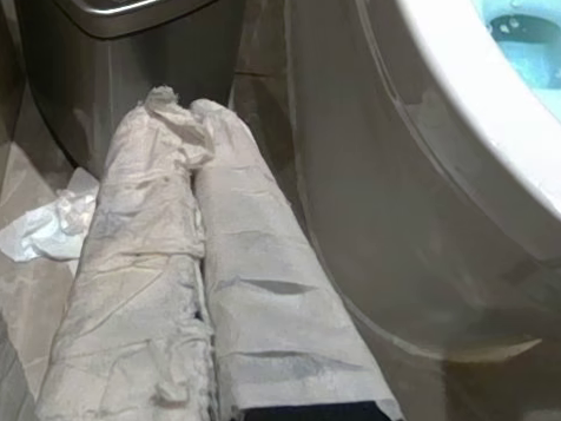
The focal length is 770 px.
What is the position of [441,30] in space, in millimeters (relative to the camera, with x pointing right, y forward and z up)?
(93, 478, 108)

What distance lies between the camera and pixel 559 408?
0.824 meters

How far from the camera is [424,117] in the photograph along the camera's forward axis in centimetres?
47.4

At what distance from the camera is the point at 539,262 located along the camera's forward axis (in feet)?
1.476

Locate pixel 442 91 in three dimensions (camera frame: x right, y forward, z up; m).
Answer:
(0.088, 0.456, 0.068)

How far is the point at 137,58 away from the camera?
65.6 centimetres

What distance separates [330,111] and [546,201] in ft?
0.963

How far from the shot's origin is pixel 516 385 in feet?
2.717

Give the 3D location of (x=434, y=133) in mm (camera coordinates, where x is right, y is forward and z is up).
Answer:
(86, 472, 45)

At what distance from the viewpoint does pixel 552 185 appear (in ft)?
1.406

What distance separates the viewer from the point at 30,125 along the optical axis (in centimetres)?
89.0

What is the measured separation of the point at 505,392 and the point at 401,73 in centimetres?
44.6

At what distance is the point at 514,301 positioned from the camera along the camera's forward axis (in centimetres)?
52.4

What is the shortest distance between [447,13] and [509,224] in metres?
0.134

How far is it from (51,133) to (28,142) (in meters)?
0.038

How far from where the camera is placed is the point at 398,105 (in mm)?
496
